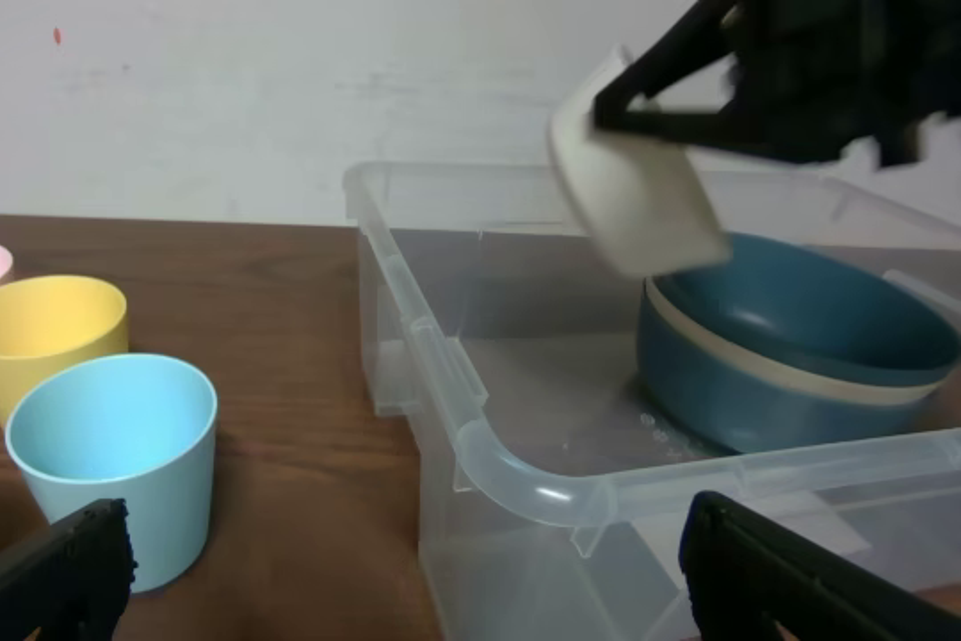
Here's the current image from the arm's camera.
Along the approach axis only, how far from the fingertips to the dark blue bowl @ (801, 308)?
30.5 centimetres
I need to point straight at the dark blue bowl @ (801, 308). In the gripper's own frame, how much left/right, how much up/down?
right 29.3 centimetres, down 10.1 centimetres
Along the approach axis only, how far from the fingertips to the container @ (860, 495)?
7.9 centimetres
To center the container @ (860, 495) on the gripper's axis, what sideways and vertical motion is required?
right 15.9 centimetres, down 6.7 centimetres
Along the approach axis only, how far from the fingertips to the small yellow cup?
21.0 centimetres
